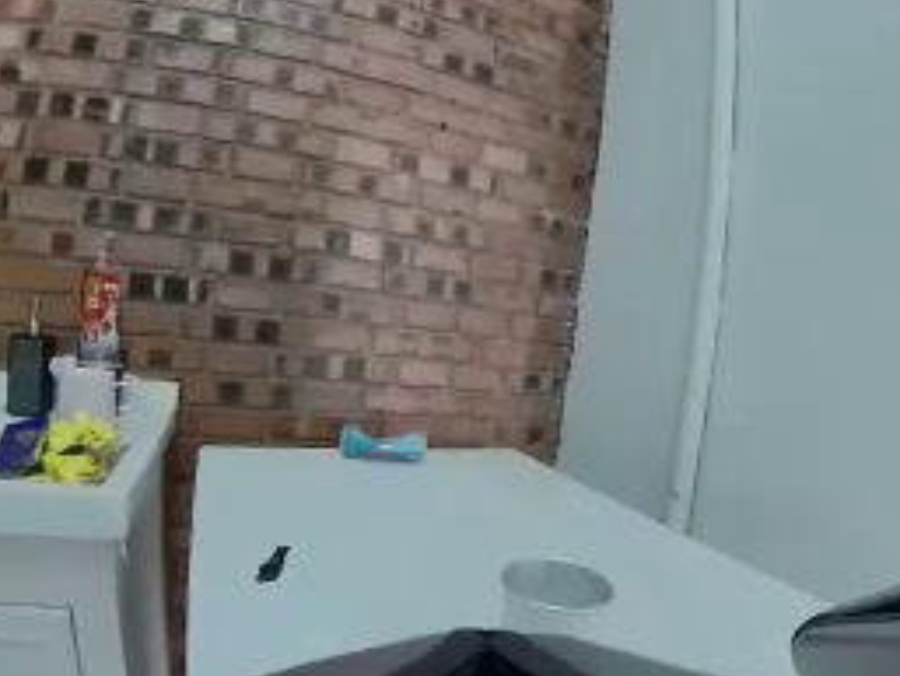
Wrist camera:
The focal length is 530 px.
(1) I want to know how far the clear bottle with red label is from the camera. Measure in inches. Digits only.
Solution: 29.1
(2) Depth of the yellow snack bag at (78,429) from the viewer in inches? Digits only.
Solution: 21.7
